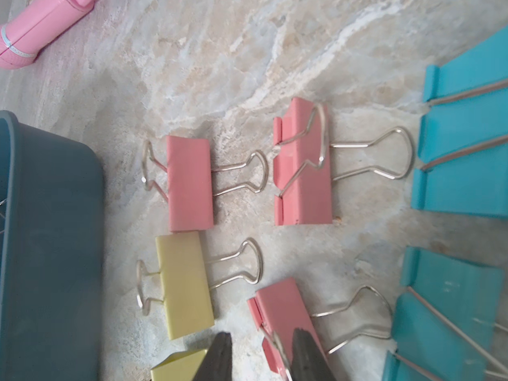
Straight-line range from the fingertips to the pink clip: 25 mm.
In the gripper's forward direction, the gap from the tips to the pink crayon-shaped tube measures 268 mm.
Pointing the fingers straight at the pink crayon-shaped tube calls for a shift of 228 mm to the left and 109 mm up.
